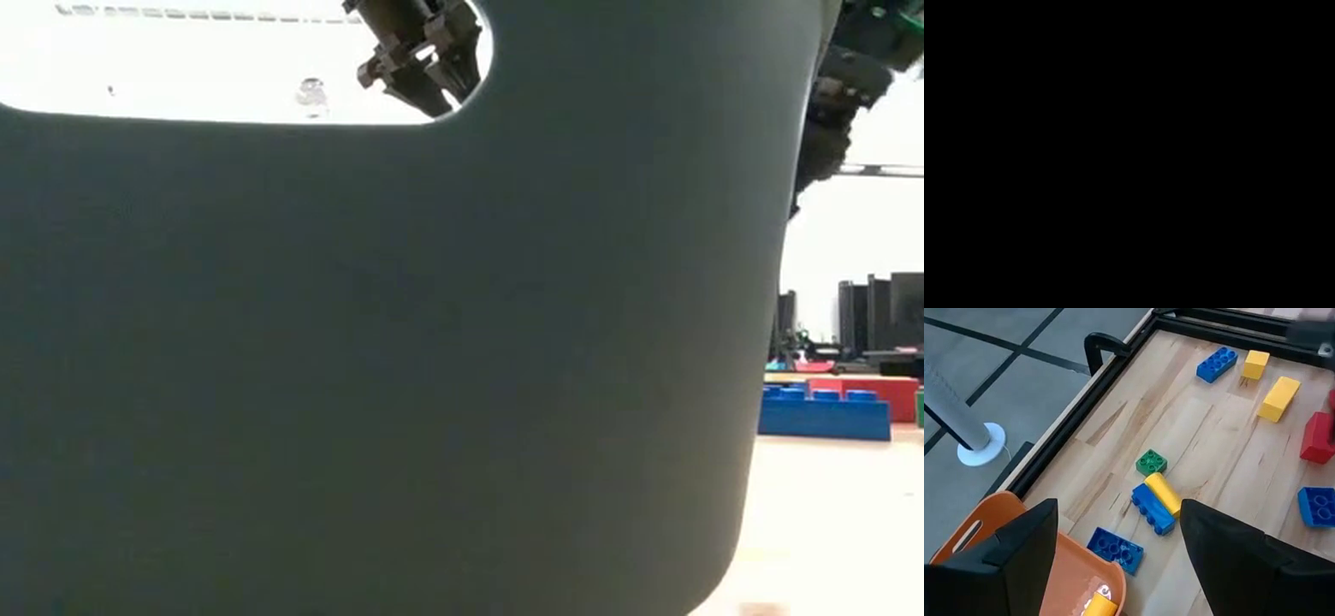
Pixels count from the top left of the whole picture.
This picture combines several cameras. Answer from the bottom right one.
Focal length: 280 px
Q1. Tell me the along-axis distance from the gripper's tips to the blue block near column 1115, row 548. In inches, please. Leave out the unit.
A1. 7.5

